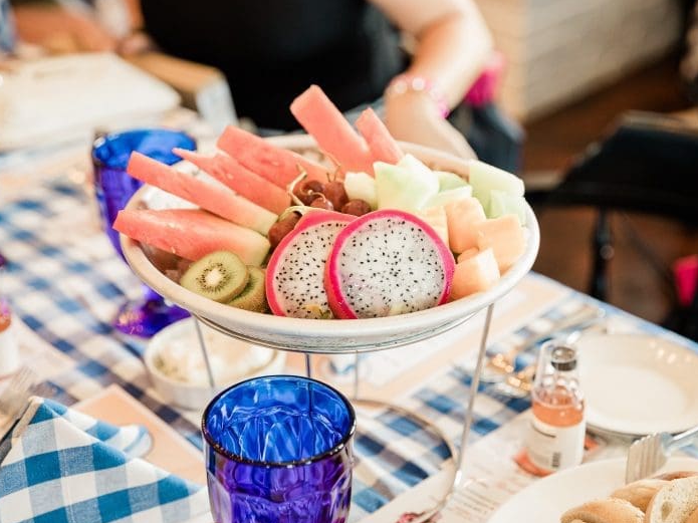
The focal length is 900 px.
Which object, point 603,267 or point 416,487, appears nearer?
point 416,487

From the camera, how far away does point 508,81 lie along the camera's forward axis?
3.79 metres

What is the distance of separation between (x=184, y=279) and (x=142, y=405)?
28 centimetres

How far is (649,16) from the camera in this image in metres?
4.19

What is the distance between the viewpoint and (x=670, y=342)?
1.04 meters

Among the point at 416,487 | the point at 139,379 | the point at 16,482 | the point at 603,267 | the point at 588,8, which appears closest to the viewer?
the point at 16,482

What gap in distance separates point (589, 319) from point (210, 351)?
1.55 feet

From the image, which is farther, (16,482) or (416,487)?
(416,487)

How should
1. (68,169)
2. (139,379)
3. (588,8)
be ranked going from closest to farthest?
(139,379) < (68,169) < (588,8)

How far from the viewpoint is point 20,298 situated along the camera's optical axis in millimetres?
1235

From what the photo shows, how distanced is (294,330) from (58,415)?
246 mm

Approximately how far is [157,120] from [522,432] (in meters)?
1.03

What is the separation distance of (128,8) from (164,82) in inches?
56.7

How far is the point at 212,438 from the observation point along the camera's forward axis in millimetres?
673

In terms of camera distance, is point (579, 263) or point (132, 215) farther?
point (579, 263)

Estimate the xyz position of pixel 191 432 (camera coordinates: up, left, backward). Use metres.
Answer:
(-0.18, 0.17, -0.96)

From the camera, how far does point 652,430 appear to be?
92cm

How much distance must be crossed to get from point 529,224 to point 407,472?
0.93ft

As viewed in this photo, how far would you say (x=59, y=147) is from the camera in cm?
164

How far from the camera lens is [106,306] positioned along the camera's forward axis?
1.21 meters

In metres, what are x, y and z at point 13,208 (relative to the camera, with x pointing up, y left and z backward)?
(0.09, 0.55, -1.49)

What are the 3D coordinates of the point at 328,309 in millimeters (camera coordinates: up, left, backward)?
(-40, 17, -742)

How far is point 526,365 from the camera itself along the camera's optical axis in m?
1.06
